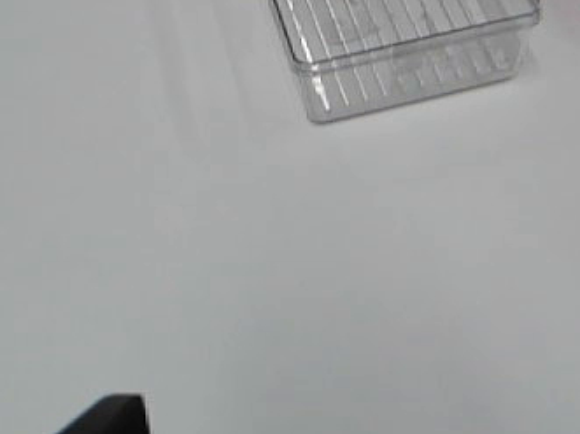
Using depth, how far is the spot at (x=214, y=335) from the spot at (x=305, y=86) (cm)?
14 centimeters

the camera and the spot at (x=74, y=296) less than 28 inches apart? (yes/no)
yes

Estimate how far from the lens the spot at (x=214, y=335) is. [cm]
40 centimeters

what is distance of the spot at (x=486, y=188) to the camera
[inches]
17 inches

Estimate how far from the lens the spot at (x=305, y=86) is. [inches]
18 inches

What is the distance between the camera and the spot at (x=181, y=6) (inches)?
21 inches

